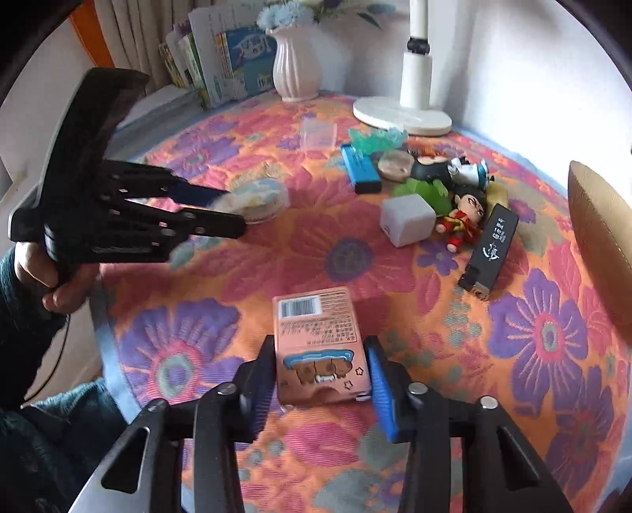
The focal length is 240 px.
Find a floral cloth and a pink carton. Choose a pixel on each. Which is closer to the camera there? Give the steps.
Floral cloth: pixel (198, 298), depth ≈ 14.6 cm
Pink carton: pixel (321, 362), depth ≈ 10.2 cm
Compare the depths: 10.2 < 14.6
Answer: pink carton
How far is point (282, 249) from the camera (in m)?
0.17
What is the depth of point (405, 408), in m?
0.07
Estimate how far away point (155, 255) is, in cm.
11.0
